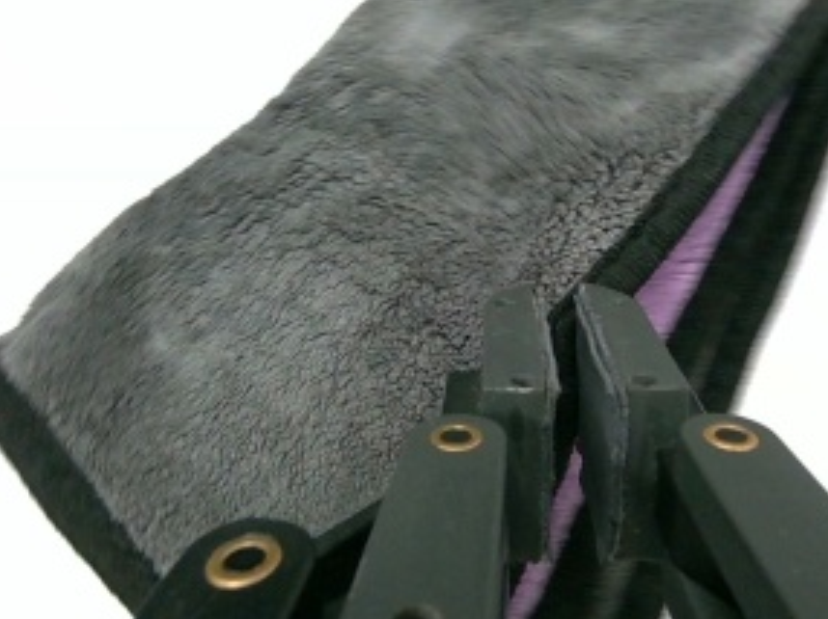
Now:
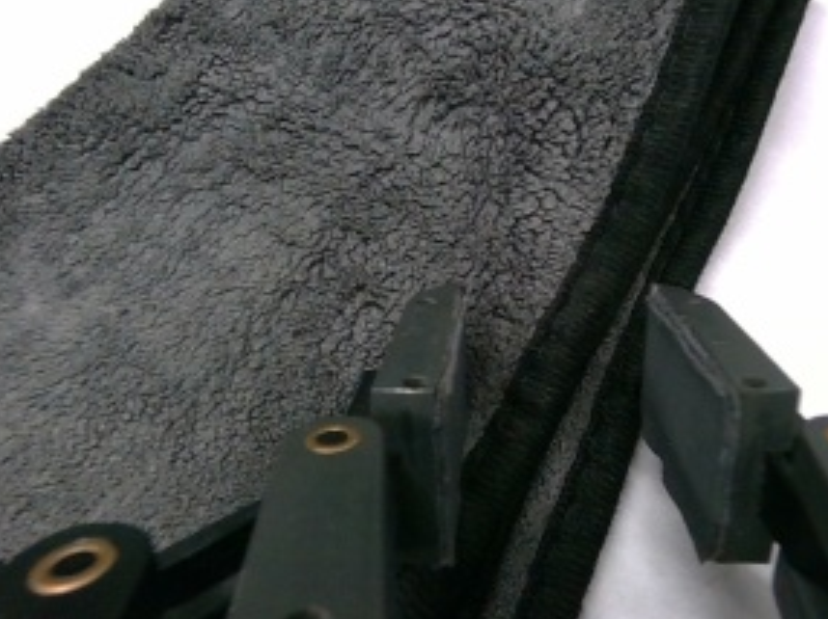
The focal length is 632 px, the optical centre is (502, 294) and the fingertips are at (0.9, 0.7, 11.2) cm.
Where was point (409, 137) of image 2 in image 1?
[480, 214]
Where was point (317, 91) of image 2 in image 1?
[407, 180]
